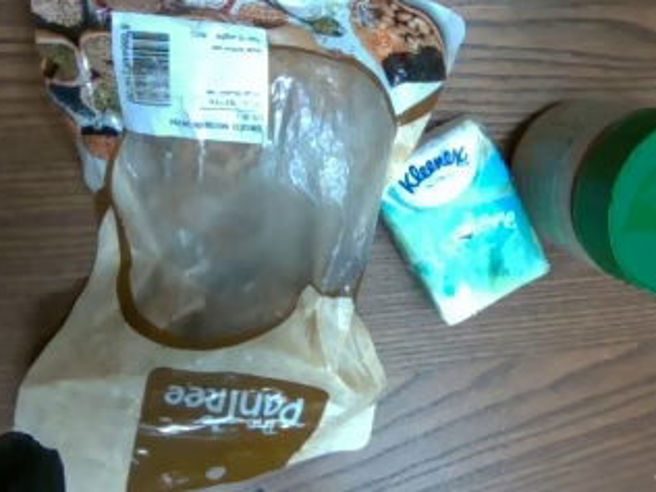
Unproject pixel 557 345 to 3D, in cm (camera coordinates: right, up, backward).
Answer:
(11.4, -4.9, -32.8)

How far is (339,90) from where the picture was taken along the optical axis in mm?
236

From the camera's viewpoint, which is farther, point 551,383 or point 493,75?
point 551,383

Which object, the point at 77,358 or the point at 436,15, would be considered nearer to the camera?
the point at 436,15

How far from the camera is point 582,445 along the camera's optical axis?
0.346m

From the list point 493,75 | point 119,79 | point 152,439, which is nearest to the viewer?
point 119,79

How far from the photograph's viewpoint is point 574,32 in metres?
0.289

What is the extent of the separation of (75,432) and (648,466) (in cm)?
29.1

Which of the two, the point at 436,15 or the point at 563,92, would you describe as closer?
the point at 436,15

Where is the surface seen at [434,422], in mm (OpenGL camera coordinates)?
(53, -86, -328)

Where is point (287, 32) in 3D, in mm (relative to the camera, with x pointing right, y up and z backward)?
(-13, 72, -226)

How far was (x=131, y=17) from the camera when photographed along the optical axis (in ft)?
0.695

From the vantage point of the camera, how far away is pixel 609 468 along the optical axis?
1.158ft

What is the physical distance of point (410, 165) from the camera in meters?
0.268

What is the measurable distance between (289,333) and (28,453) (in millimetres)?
161

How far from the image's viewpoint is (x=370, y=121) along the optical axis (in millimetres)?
245

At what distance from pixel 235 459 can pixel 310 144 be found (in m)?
0.133

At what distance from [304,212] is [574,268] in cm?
14.8

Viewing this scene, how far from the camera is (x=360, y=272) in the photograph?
0.262 m

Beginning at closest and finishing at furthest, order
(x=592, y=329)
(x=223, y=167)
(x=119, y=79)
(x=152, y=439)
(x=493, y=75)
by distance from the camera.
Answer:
(x=119, y=79)
(x=223, y=167)
(x=152, y=439)
(x=493, y=75)
(x=592, y=329)

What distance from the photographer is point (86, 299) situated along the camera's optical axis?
27.7 centimetres

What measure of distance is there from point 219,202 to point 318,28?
0.072 m

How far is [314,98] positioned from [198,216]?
63 millimetres
